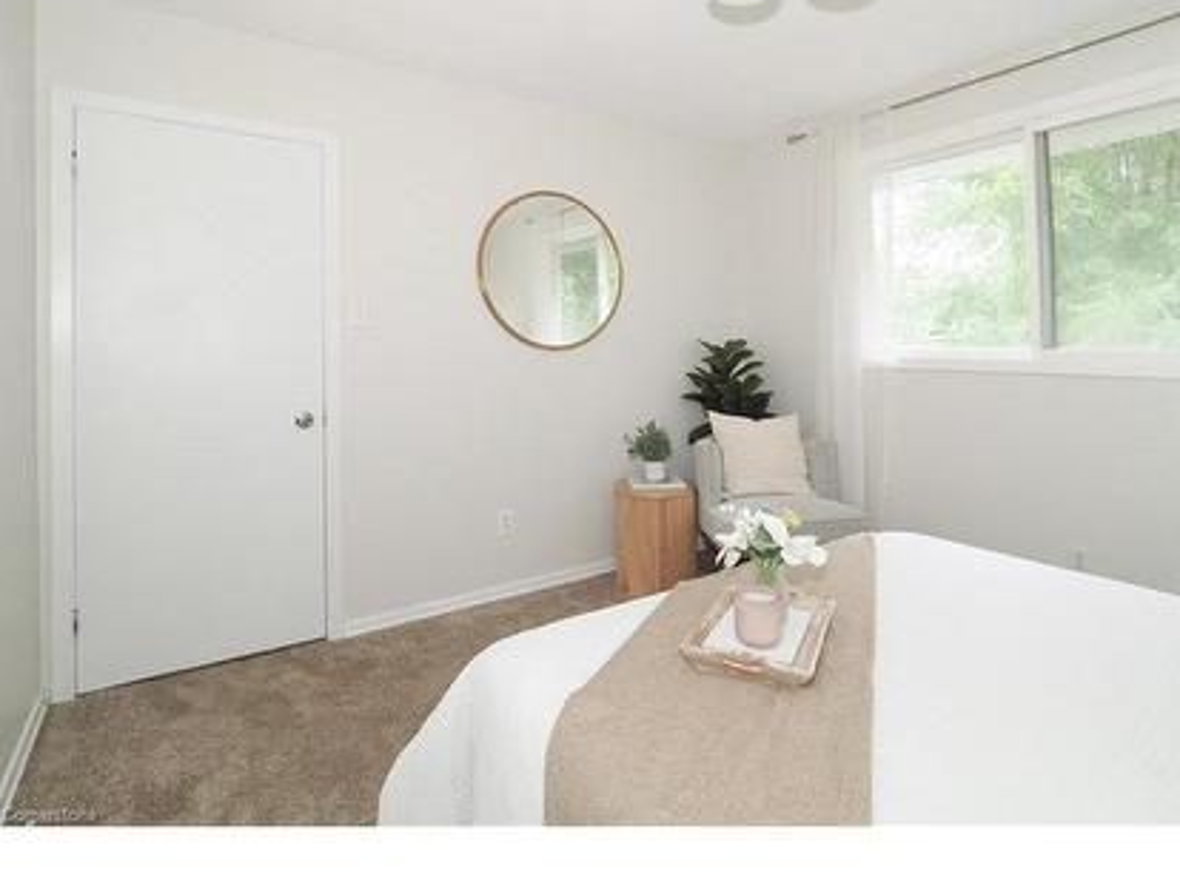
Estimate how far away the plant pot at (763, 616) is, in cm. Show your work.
Opposite edges: (760, 584), (760, 649)
Physical span ≈ 12.4 cm
Span in the image = 649 − 584 = 65 px
Focal length ≈ 660 px
Depth = focal length × physical span / span in the image = 660 × 12.4 / 65 = 125.9 cm
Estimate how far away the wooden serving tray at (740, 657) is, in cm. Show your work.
Opposite edges: (686, 637), (820, 664)
Physical span ≈ 25.0 cm
Span in the image = √((820 − 686)² + (664 − 637)²) = 137 px
Depth = focal length × physical span / span in the image = 660 × 25.0 / 137 = 120.4 cm
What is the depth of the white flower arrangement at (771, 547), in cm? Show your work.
Opposite edges: (716, 531), (827, 561)
Physical span ≈ 22.7 cm
Span in the image = √((827 − 716)² + (561 − 531)²) = 115 px
Depth = focal length × physical span / span in the image = 660 × 22.7 / 115 = 130.3 cm
